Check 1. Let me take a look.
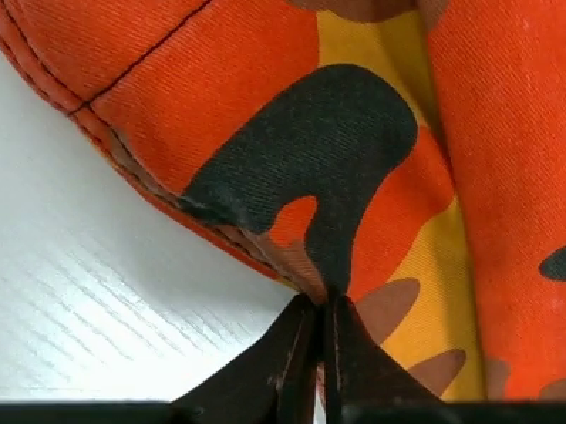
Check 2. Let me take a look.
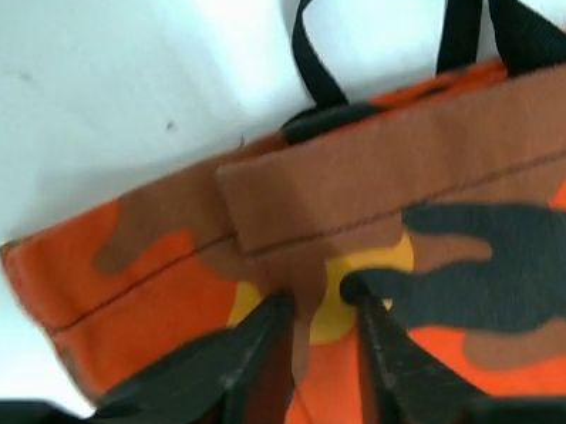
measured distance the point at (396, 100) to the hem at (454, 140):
0.7 inches
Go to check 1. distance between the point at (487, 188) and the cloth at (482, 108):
0.8 inches
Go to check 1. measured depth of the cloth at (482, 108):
4.8 inches
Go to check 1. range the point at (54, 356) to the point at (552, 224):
5.0 inches
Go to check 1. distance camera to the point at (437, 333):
5.9 inches
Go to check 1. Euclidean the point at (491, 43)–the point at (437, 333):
3.1 inches
